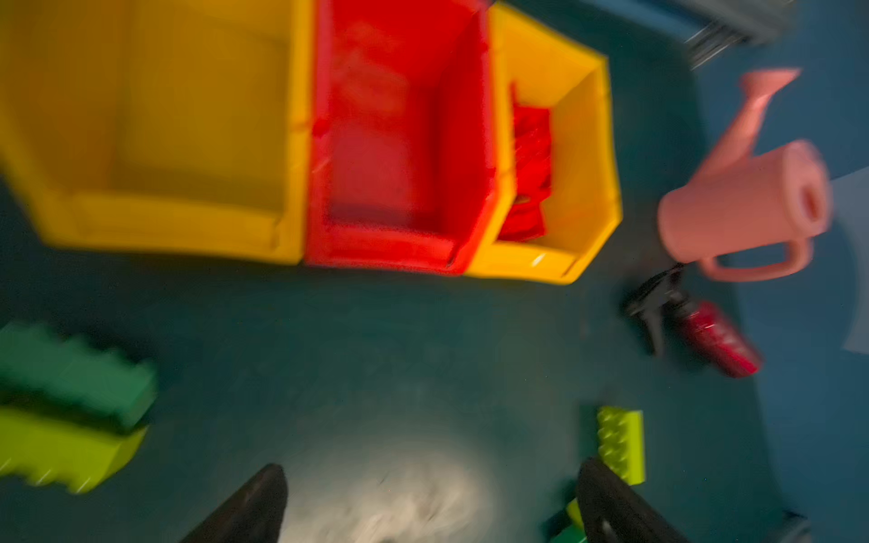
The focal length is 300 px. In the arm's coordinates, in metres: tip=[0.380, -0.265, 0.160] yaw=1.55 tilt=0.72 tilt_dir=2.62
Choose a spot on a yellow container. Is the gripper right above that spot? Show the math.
Yellow container: pixel (559, 74)
Spot straight below the gripper: (349, 390)
Error right in the picture ~ 0.158 m
Error up in the picture ~ 0.245 m
Picture right, in the arm's axes = (cos(yaw), sin(yaw)) = (cos(1.55), sin(1.55)) = (0.021, 1.000)
Picture up, in the arm's axes = (-sin(yaw), cos(yaw)) = (-1.000, 0.021)
Move = error right * picture right + error up * picture up = 0.158 * (0.021, 1.000) + 0.245 * (-1.000, 0.021) = (-0.242, 0.163) m
Goal = tip + move = (0.380, -0.265) + (-0.242, 0.163) = (0.138, -0.102) m
Length of the move = sqrt((-0.242)**2 + 0.163**2) = 0.292 m
Lined up (within 0.02 m)? 0.292 >= 0.02, so no
